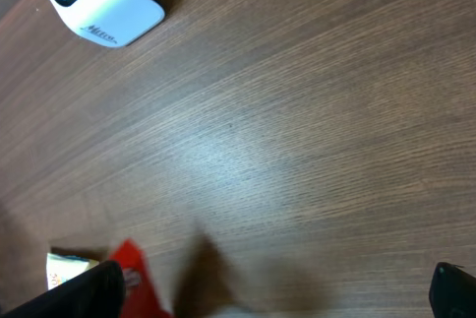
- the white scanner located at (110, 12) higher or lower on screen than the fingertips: higher
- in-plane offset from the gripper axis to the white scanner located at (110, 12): 158 millimeters left and 74 millimeters up
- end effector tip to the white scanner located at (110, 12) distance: 309 millimeters
